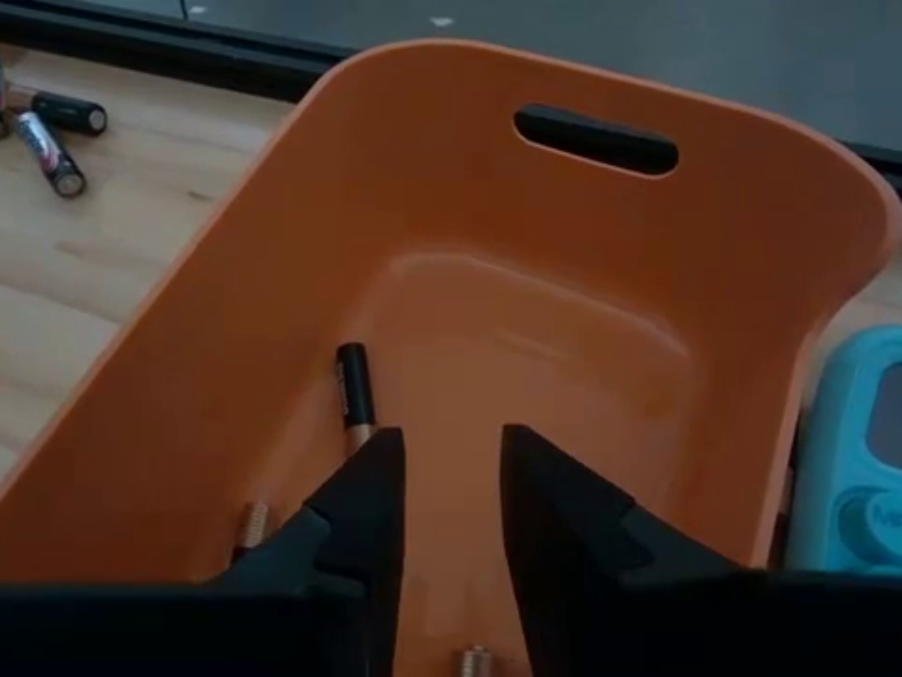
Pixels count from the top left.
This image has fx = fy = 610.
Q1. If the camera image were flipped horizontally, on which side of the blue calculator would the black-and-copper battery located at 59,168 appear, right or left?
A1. right

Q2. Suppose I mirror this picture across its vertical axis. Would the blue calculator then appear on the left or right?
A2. left

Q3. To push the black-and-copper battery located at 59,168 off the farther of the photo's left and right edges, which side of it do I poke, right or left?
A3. left

